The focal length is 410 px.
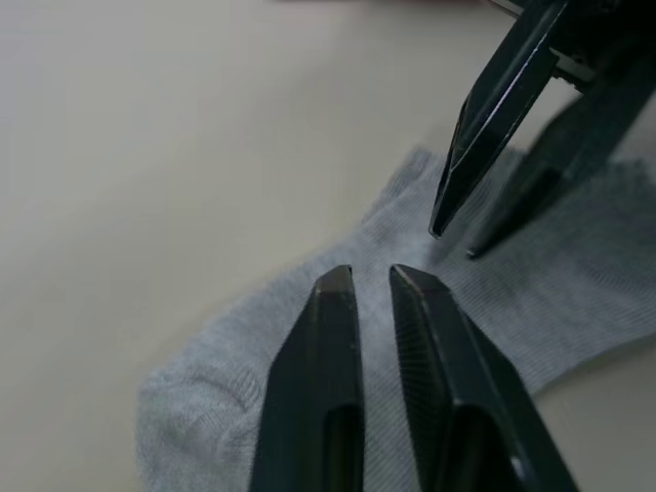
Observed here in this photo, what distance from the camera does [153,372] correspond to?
110 millimetres

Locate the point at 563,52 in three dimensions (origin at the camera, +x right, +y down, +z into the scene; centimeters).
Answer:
(7.0, -5.7, 11.9)

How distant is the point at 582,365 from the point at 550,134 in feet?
0.224

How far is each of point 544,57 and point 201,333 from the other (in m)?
0.127

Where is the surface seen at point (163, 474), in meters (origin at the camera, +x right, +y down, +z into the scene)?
(-0.040, 0.057, 0.098)

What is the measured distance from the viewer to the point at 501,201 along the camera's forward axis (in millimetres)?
122

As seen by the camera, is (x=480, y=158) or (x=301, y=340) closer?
(x=301, y=340)

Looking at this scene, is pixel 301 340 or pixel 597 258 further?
pixel 597 258

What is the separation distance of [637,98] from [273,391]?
0.117m

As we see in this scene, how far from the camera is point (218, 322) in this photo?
0.120m

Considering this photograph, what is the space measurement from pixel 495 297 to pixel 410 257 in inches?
1.18

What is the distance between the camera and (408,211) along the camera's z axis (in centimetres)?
14.9

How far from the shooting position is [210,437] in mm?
99

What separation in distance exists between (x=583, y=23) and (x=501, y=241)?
0.218 ft

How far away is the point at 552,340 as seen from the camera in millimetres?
117

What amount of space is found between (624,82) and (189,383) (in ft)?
0.471

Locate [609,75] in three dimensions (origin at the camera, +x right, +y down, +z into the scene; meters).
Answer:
(0.080, -0.048, 0.113)

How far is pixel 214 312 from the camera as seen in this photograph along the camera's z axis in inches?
4.85

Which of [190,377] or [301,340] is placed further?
[190,377]

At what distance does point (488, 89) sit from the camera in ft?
0.384

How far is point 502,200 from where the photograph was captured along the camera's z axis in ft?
0.402
